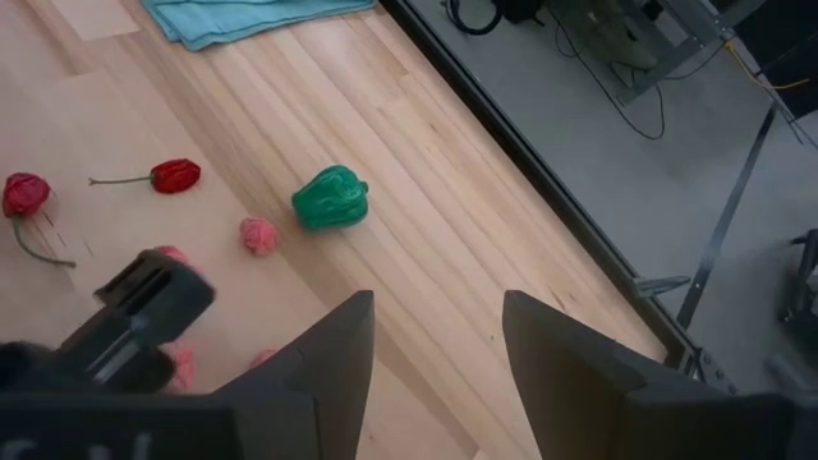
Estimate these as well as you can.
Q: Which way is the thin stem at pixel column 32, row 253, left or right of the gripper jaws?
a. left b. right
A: a
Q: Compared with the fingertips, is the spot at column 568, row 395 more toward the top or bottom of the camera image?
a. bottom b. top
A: a
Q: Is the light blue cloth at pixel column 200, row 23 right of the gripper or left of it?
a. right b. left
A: b
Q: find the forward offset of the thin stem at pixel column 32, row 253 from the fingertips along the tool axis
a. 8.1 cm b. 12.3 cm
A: b
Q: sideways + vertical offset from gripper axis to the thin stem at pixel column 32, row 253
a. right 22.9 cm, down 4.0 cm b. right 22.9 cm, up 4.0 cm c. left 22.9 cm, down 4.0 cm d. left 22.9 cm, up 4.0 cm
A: c
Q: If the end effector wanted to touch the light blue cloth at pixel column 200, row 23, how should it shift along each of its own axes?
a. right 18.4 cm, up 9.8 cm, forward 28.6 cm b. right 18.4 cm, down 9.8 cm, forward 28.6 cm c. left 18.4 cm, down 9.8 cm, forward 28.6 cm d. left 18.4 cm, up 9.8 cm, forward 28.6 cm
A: d
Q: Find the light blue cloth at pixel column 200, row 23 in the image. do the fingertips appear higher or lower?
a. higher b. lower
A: b
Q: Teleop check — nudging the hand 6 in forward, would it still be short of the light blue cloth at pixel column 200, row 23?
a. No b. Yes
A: b
